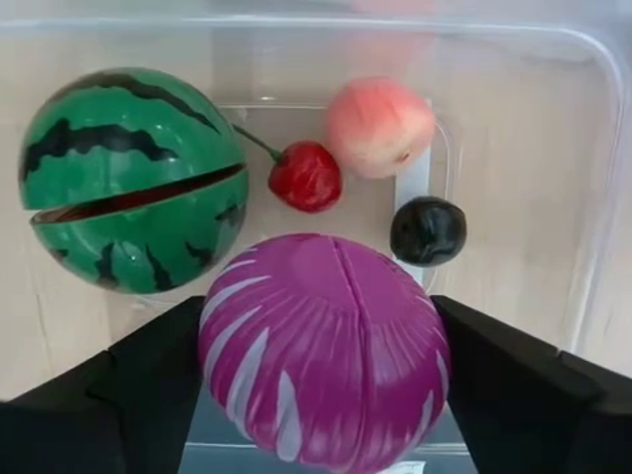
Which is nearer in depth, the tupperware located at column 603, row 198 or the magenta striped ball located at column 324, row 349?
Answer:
It looks like the magenta striped ball is nearer.
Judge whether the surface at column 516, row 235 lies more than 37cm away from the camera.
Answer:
no
